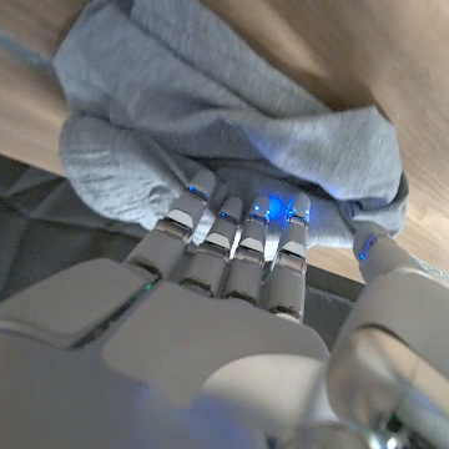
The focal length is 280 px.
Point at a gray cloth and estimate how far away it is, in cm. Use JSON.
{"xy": [185, 106], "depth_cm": 13.0}
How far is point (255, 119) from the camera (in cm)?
12.7
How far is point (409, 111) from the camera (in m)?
0.156
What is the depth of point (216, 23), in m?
0.116
